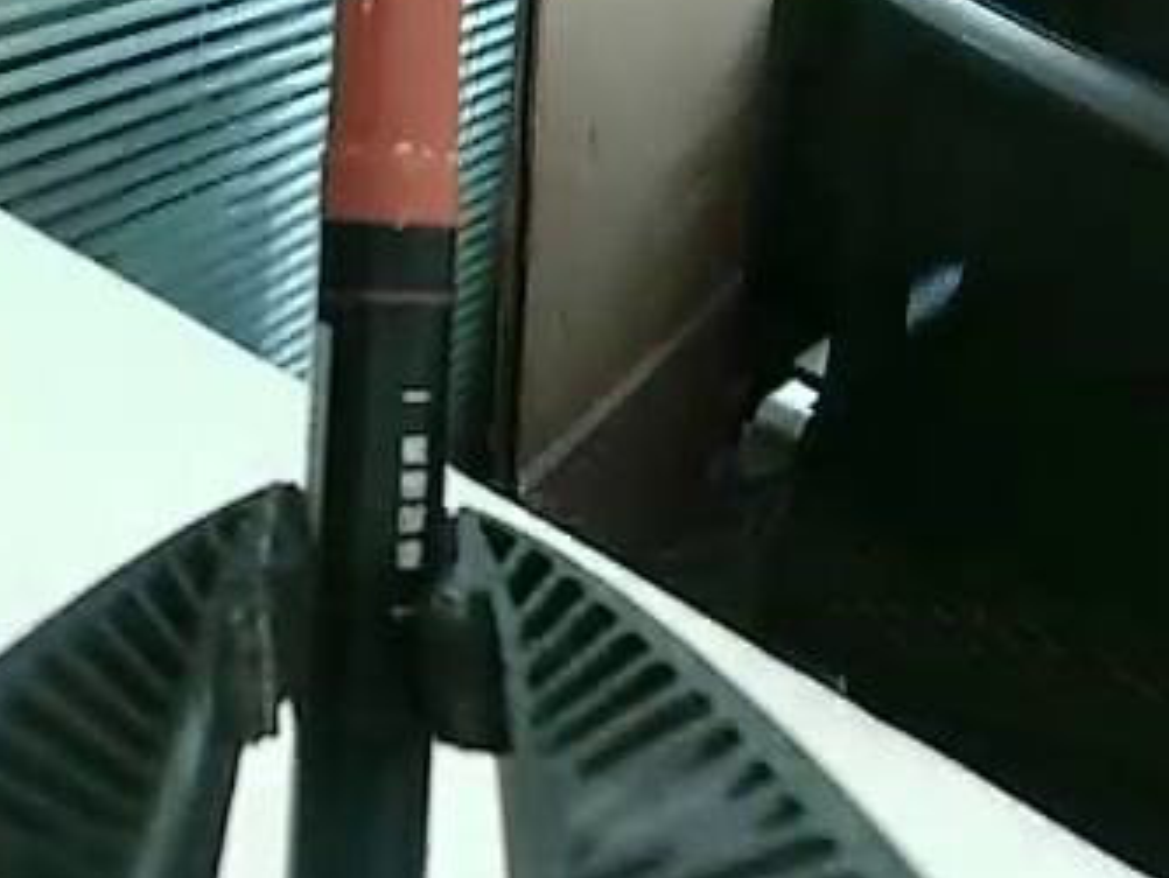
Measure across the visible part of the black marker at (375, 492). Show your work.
Real size: about 1.1 cm
Edges: (310, 489), (442, 496)
Size in pixels = sqrt((442 - 310)^2 + (496 - 489)^2) = 132 px
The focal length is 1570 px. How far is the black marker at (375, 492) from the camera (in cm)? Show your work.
Depth = focal length * real size / size in pixels = 1570 * 1.1 / 132 = 13.1 cm
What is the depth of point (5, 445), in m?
0.54
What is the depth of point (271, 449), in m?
0.56
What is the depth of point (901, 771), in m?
0.48
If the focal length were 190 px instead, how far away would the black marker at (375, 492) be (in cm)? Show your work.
Depth = focal length * real size / size in pixels = 190 * 1.1 / 132 = 1.6 cm
